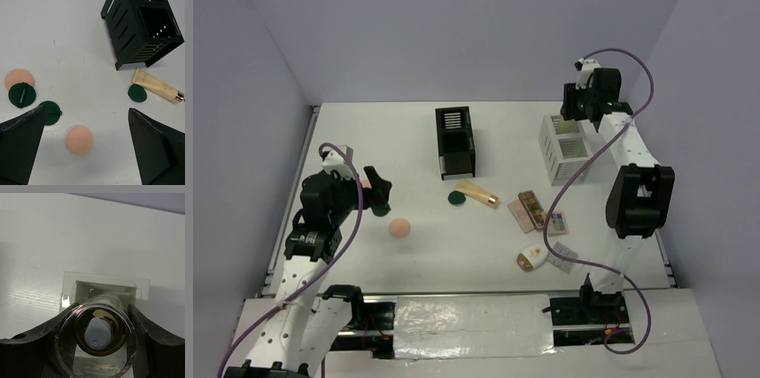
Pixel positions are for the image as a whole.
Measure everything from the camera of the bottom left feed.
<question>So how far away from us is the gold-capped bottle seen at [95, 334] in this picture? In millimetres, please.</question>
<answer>The gold-capped bottle seen at [95, 334] appears at a camera distance of 99mm.</answer>
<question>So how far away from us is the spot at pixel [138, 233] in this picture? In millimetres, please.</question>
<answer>The spot at pixel [138, 233] appears at a camera distance of 330mm.</answer>
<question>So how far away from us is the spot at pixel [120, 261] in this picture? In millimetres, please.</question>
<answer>The spot at pixel [120, 261] appears at a camera distance of 329mm.</answer>
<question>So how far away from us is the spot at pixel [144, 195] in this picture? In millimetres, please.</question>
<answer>The spot at pixel [144, 195] appears at a camera distance of 304mm.</answer>
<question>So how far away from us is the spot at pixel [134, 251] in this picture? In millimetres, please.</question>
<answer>The spot at pixel [134, 251] appears at a camera distance of 327mm.</answer>
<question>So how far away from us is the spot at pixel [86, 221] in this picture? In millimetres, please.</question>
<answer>The spot at pixel [86, 221] appears at a camera distance of 348mm.</answer>
